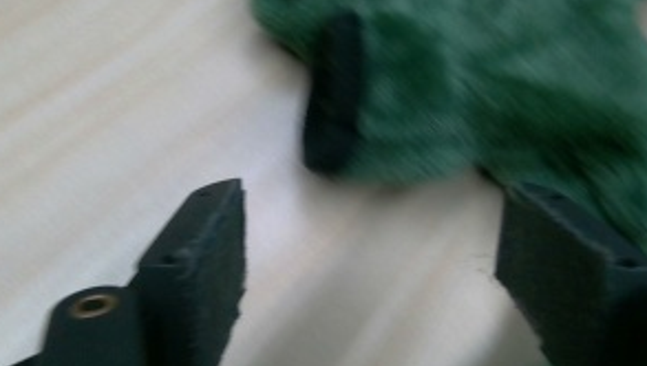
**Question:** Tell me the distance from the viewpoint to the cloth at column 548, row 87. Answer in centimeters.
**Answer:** 15.4

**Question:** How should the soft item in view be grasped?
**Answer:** Pinch a fold gently, then lift.

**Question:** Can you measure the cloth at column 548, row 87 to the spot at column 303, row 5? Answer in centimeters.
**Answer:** 9.1

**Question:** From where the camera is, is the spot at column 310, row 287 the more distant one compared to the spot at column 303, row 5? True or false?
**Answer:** False

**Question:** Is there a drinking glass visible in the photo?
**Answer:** No, there is not.

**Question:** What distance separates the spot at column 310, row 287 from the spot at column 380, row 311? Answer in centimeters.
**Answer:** 2.3

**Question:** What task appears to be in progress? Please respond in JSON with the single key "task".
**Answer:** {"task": "reaching towards a green fuzzy fabric item, possibly to grasp it"}

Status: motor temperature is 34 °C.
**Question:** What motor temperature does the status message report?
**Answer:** The reported motor temperature is 34 °C.

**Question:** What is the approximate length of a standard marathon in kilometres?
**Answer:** Approximately 42.2 kilometres.

